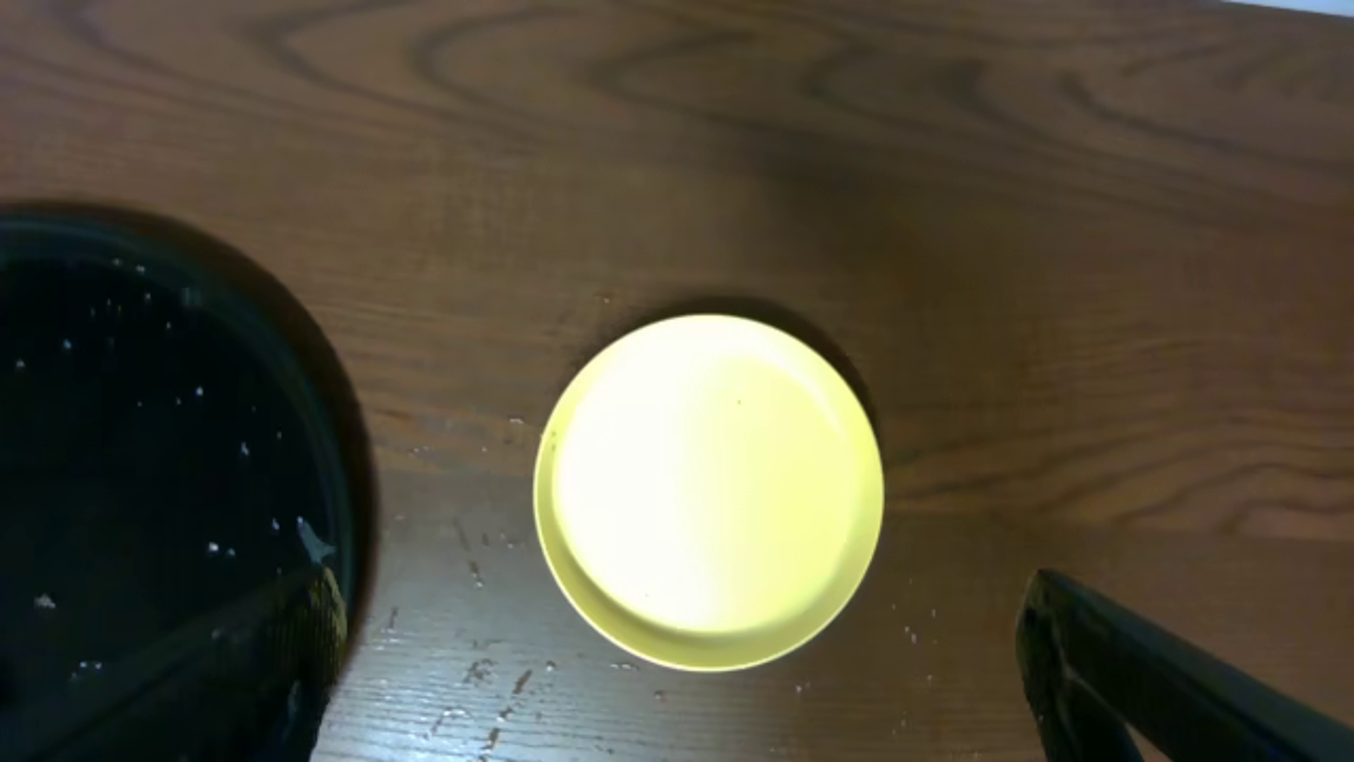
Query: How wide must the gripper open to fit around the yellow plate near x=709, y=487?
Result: 7.4in
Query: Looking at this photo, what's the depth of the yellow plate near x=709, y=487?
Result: 15.1in
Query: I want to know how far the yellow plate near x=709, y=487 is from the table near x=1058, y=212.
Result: 11.0in
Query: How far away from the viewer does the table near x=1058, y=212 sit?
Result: 16.8in
